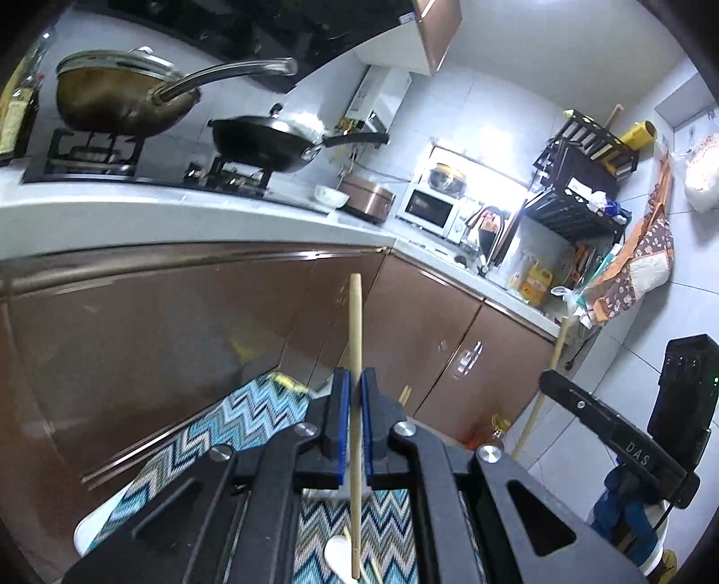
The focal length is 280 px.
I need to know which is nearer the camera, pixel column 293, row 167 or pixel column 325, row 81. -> pixel column 293, row 167
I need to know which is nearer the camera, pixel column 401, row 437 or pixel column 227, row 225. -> pixel column 401, row 437
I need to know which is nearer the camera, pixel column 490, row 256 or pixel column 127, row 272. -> pixel column 127, row 272
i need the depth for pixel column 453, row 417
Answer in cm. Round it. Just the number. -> 117
